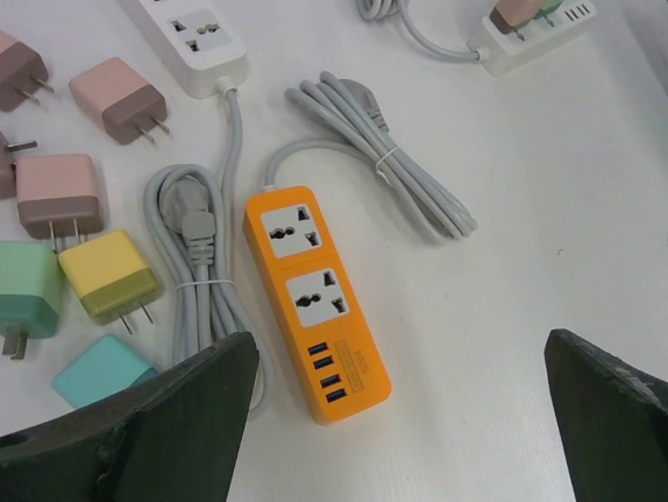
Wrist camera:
If the picture were mirrored vertically, on which side of the orange power strip near [342, 373] would the teal plug near [23, 284] show up, right or left?
(A) right
(B) left
(B)
Sliding the teal plug near [23, 284] straight sideways in the image until it meets the orange power strip near [342, 373], which direction would it travel: right or left?
(A) right
(B) left
(A)
If the screen darkens row by row starting at the top, which of the orange power strip near [342, 373] or the teal plug near [23, 284] goes dark first?
(A) the teal plug
(B) the orange power strip
(A)
